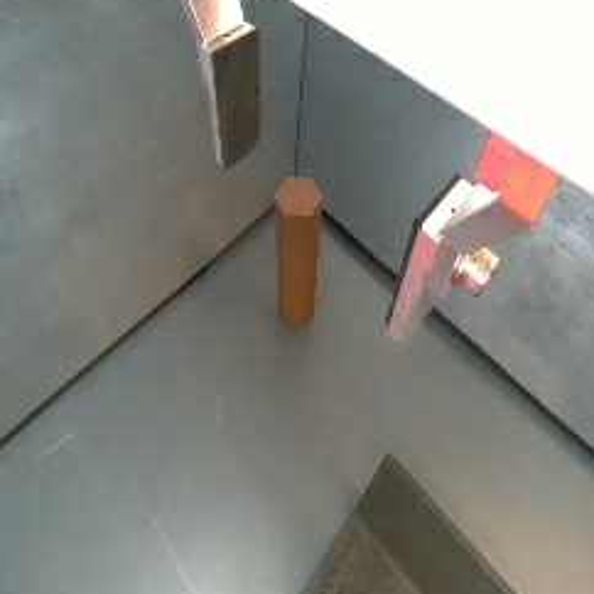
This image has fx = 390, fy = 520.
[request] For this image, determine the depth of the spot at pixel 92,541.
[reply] Around 254 mm.
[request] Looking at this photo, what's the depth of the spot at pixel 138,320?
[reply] Around 327 mm.
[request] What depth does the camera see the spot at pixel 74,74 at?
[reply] Around 294 mm.
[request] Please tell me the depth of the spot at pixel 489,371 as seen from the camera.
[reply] Around 323 mm.
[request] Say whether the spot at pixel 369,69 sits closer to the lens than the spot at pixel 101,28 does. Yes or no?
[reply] No.
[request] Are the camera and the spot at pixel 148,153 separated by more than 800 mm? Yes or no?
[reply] No.
